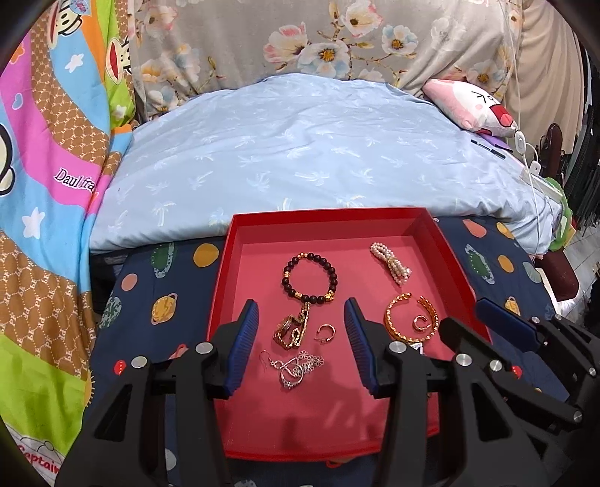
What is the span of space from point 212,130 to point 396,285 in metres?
0.526

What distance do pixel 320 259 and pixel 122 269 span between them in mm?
292

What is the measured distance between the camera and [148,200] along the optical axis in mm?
306

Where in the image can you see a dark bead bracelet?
[309, 277]

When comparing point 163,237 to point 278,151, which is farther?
point 278,151

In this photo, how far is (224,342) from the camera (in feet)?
0.273

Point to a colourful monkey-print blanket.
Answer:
(45, 187)

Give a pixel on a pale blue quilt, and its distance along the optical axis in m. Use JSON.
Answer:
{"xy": [300, 150], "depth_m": 0.396}

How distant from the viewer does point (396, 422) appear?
4.3 cm

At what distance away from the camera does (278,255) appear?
0.910ft

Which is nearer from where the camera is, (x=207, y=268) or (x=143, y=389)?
(x=143, y=389)

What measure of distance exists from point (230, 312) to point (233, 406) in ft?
0.313

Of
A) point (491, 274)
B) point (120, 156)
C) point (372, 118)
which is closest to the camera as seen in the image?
point (491, 274)

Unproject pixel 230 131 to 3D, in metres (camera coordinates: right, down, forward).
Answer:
(-0.163, -0.263, 0.480)

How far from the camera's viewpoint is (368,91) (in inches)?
29.70

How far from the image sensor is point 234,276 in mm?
244

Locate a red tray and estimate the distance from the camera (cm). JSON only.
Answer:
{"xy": [330, 219], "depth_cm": 26.9}

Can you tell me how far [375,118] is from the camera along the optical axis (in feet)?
1.847

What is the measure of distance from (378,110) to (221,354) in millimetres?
792

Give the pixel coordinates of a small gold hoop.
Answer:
[325,332]

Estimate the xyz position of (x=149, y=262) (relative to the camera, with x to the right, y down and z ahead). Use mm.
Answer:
(-213, 26, 276)

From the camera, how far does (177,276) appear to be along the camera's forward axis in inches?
10.26
